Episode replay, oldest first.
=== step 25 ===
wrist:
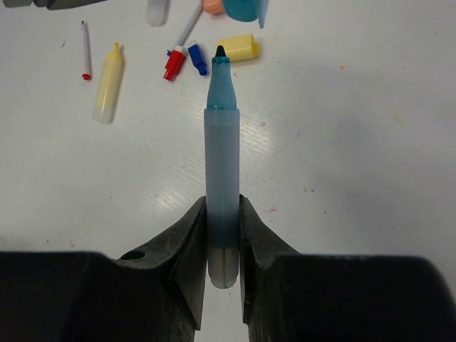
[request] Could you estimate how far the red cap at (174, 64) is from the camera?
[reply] 318 millimetres
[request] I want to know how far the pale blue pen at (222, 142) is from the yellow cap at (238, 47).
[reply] 212 millimetres
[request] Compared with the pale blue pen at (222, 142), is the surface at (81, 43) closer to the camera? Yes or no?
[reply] no
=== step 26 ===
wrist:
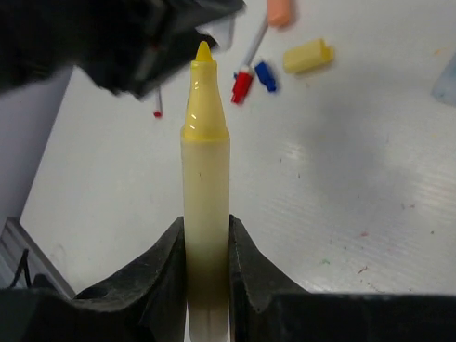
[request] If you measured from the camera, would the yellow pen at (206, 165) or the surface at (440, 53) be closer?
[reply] the yellow pen at (206, 165)
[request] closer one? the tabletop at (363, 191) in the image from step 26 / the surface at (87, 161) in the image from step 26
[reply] the tabletop at (363, 191) in the image from step 26
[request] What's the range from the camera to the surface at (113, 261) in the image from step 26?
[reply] 480 millimetres
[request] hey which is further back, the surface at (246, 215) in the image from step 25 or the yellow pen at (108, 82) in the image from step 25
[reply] the yellow pen at (108, 82) in the image from step 25
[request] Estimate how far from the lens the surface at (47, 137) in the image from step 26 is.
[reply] 726 millimetres
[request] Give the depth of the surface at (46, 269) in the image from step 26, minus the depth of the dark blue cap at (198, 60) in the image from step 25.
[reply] 267 millimetres
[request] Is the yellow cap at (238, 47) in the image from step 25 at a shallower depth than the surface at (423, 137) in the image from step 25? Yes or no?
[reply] no
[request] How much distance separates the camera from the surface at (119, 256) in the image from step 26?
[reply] 475 millimetres
